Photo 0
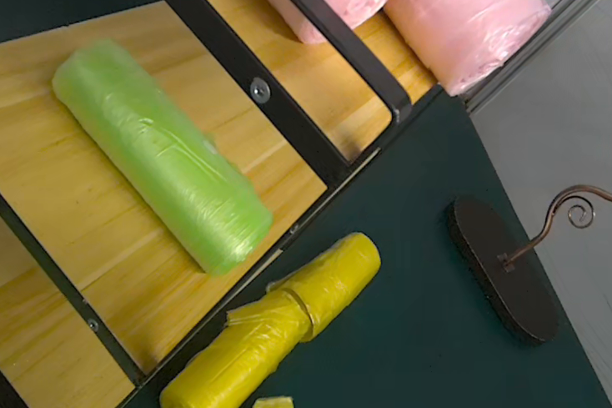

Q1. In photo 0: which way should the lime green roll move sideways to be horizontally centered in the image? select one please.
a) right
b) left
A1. a)

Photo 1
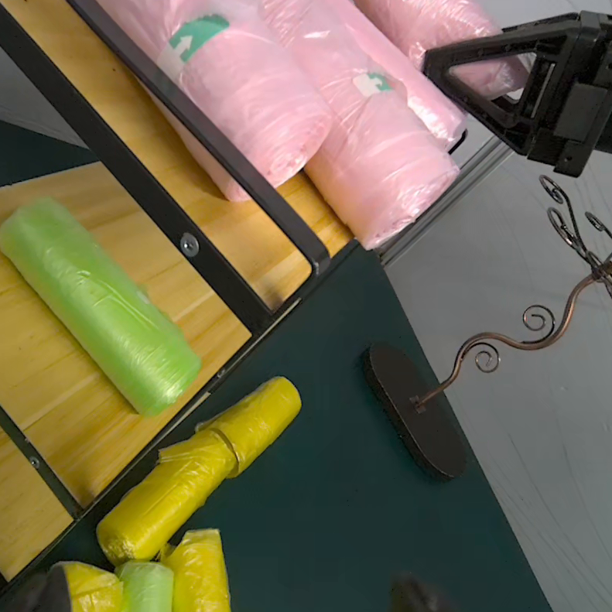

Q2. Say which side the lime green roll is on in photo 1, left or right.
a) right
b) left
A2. b)

